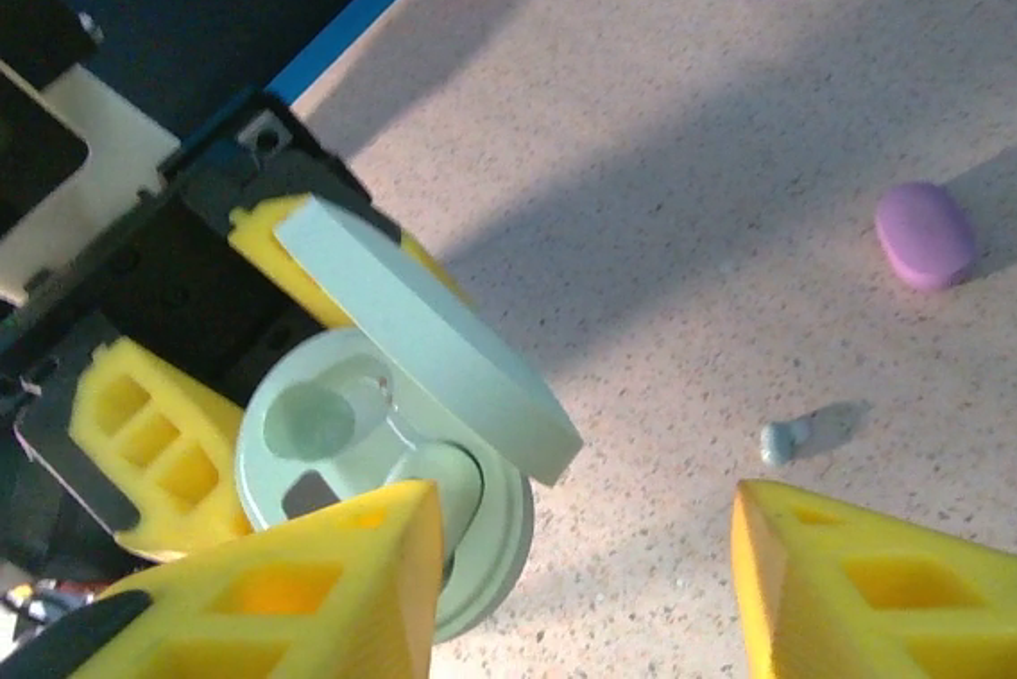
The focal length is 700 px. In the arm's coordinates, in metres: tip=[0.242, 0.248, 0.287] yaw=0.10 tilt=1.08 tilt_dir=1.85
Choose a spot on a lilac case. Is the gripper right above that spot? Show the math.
Lilac case: at (924, 232)
Where the gripper would land: (788, 659)
Offset right in the image ≈ 0.102 m
Offset up in the image ≈ 0.186 m
Image right, in the arm's axes = (cos(yaw), sin(yaw)) = (cos(0.10), sin(0.10)) = (0.995, 0.100)
Image up, in the arm's axes = (-sin(yaw), cos(yaw)) = (-0.100, 0.995)
Move = offset right × image right + offset up × image up = 0.102 × (0.995, 0.100) + 0.186 × (-0.100, 0.995) = (0.083, 0.195) m
Goal = tip + move = (0.242, 0.248) + (0.083, 0.195) = (0.325, 0.443) m
Length of the move = √(0.083² + 0.195²) = 0.212 m
Lined up (within 0.02 m)? 0.212 ≥ 0.02, so no
